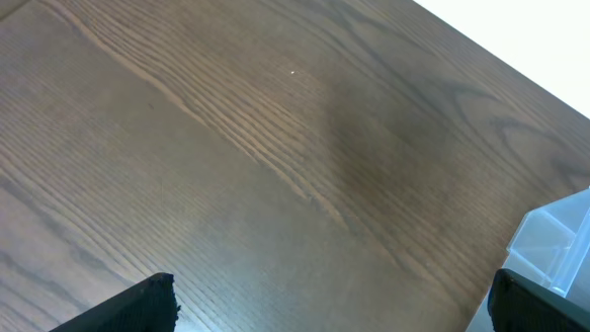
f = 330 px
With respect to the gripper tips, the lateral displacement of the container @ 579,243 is 222 mm to the right.
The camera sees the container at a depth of 284 mm.
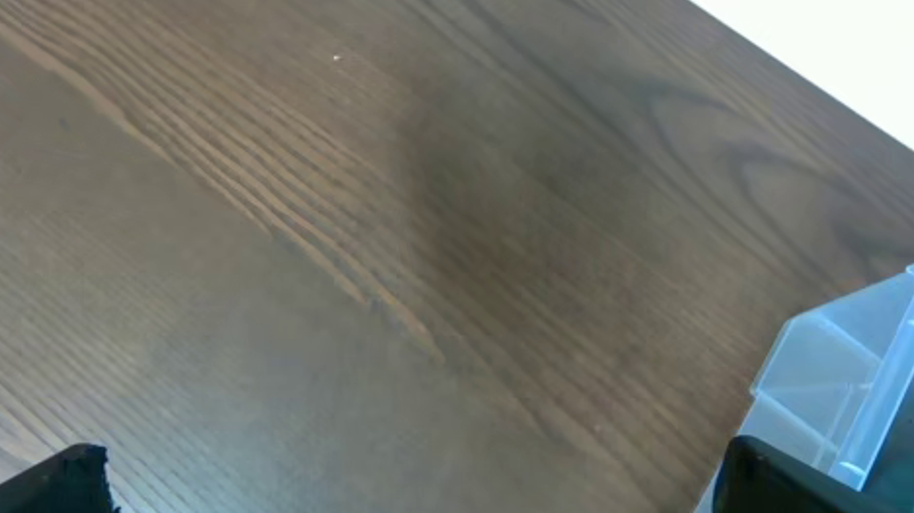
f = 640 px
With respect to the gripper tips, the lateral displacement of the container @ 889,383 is 221 mm to the right.
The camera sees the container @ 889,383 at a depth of 282 mm.
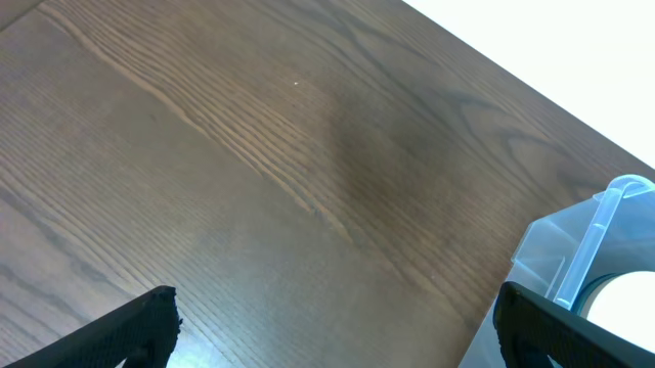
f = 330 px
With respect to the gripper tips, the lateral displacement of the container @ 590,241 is 229 mm to the right.
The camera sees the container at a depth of 289 mm.
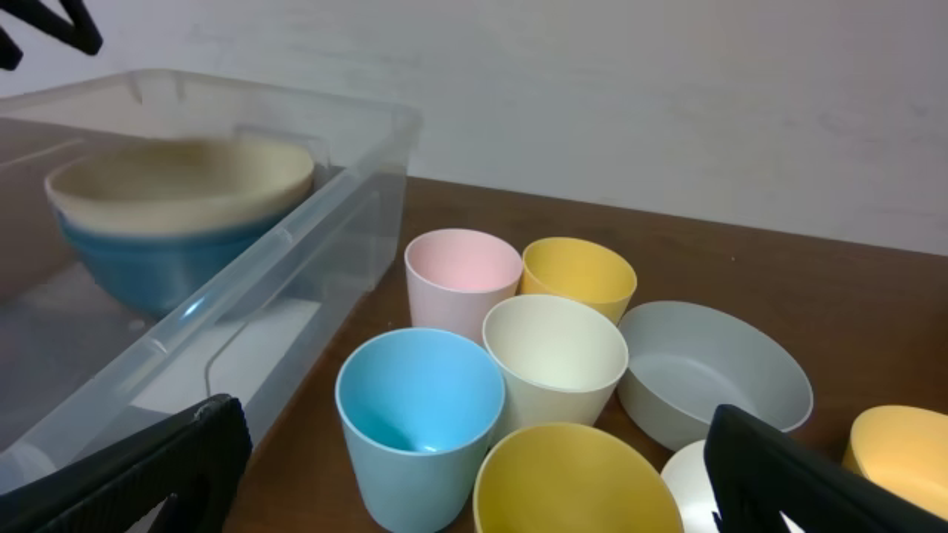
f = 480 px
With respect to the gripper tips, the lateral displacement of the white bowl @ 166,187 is 245 mm to the left.
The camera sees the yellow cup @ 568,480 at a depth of 211 mm.
